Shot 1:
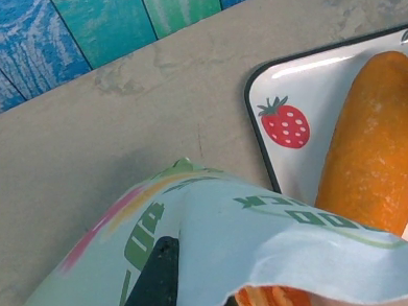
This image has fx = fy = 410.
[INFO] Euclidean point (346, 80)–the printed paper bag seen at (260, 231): 0.369 m
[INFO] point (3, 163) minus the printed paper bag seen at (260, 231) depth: 0.366 m
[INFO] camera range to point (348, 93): 0.374 m
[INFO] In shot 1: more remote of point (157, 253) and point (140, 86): point (140, 86)
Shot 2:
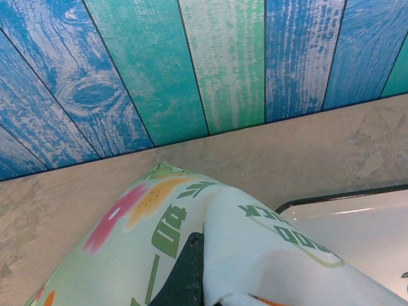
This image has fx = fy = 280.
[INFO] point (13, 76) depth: 0.333 m
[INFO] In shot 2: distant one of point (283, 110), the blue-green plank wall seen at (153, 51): point (283, 110)
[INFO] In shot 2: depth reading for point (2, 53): 0.309 m
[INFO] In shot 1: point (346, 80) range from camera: 0.420 m
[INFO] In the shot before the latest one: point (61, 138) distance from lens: 0.456 m
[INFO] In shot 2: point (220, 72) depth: 0.372 m
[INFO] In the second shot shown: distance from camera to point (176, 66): 0.355 m
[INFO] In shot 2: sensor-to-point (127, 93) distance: 0.379 m
